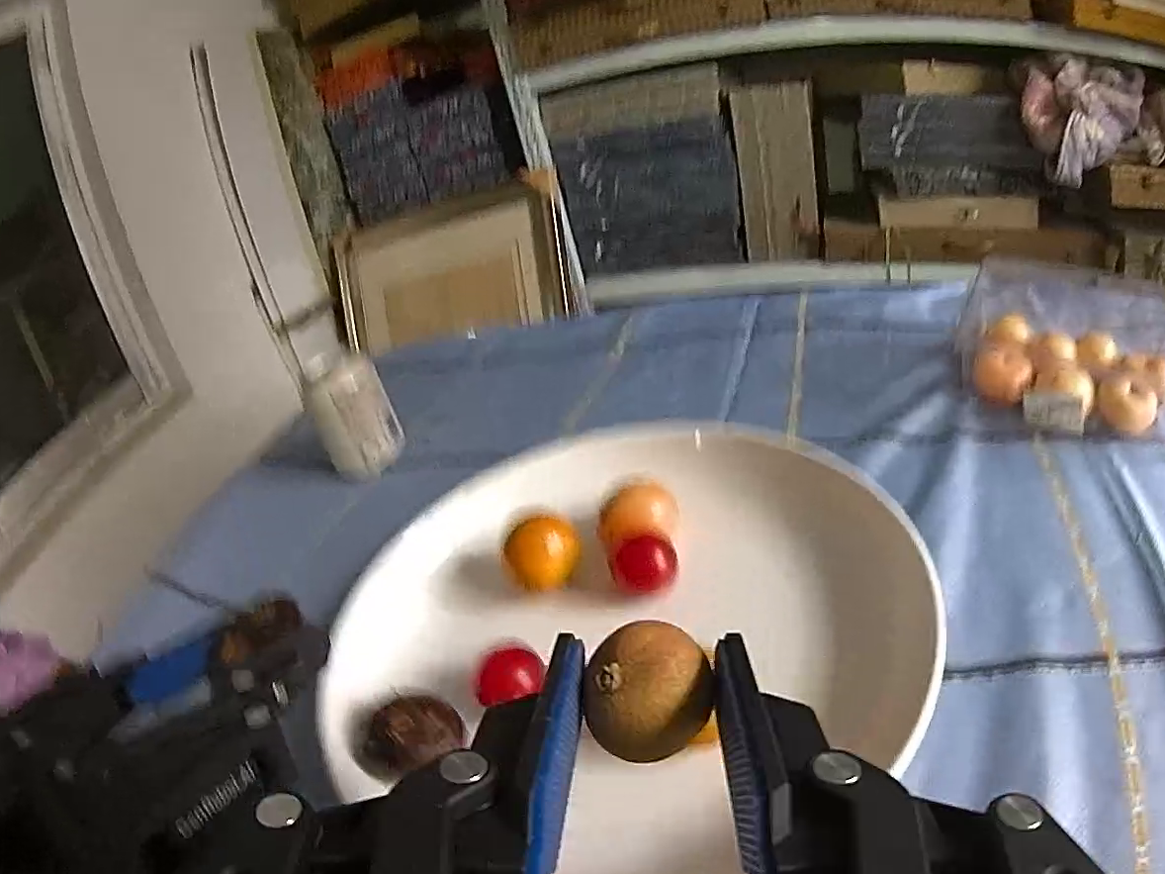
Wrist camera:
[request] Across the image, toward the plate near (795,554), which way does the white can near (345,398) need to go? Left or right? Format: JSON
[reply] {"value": "right"}
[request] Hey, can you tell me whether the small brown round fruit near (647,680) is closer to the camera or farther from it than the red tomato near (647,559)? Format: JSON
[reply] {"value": "closer"}
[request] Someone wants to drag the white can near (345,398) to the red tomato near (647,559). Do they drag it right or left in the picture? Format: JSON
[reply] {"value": "right"}
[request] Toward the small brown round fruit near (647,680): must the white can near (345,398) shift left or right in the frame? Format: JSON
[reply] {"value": "right"}
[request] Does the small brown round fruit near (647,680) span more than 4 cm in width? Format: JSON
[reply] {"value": false}
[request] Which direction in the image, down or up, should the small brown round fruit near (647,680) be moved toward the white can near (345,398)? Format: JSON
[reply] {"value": "up"}
